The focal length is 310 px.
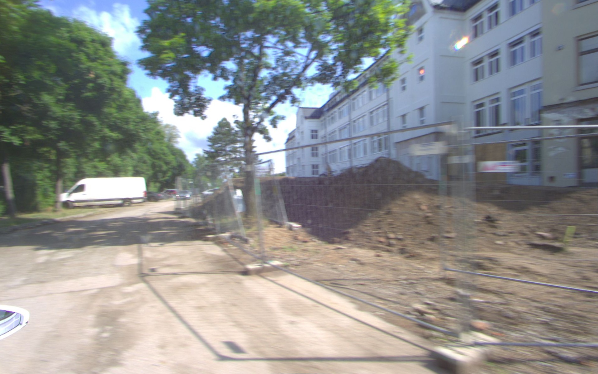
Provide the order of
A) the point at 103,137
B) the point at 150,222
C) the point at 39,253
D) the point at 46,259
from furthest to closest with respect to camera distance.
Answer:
the point at 103,137
the point at 150,222
the point at 39,253
the point at 46,259

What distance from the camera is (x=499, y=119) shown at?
2584 centimetres

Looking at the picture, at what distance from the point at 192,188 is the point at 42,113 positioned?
28.9ft

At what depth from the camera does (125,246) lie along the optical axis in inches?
314

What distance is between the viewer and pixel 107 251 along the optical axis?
7.35 metres

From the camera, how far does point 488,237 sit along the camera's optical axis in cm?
698

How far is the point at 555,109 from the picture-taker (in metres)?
17.0

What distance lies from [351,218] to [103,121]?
1724cm

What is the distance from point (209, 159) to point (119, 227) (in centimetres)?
5838

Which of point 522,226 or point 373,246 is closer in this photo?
point 373,246

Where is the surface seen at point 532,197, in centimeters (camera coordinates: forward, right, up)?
(891, 680, -12)

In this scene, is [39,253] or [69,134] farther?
[69,134]

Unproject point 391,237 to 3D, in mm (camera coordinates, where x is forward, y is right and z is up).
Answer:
(7200, 2163, -1022)

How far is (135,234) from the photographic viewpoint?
32.6 ft

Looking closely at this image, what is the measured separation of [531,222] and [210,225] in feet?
30.8

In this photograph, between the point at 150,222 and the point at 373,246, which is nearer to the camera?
the point at 373,246

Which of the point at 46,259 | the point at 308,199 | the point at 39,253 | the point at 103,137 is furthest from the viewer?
the point at 103,137

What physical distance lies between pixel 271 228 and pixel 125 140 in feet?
48.7

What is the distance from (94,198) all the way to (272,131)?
20.7 m

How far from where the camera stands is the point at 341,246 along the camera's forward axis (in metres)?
7.13

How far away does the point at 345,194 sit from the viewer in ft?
31.2

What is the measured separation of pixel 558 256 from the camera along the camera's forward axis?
6047 mm

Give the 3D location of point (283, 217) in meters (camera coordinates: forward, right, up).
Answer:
(11.34, -0.57, -0.89)
